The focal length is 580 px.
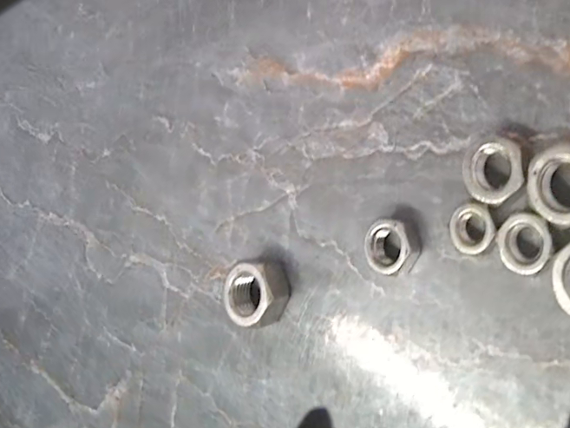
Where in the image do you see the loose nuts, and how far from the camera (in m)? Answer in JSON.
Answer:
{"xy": [548, 204], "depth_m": 0.172}

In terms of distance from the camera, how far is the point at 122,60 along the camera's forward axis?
319 mm

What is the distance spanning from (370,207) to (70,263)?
17.9cm

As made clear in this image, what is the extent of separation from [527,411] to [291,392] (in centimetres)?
9.7

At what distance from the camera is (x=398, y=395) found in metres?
0.219

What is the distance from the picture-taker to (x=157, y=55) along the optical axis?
0.995 feet

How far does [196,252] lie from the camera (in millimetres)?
285

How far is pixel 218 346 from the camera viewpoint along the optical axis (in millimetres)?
276

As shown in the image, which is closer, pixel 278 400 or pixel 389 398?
pixel 389 398

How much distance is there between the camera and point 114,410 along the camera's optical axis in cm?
31.7

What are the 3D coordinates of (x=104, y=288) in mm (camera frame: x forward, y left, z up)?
(324, 81, -30)

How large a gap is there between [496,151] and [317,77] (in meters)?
0.085

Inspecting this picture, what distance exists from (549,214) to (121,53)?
0.233 meters

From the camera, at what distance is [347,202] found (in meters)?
0.233

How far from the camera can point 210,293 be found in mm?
279

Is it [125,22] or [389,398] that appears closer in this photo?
[389,398]

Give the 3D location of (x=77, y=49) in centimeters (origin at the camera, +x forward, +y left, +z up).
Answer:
(34.2, 10.5, 8.5)

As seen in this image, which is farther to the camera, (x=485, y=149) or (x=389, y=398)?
(x=389, y=398)
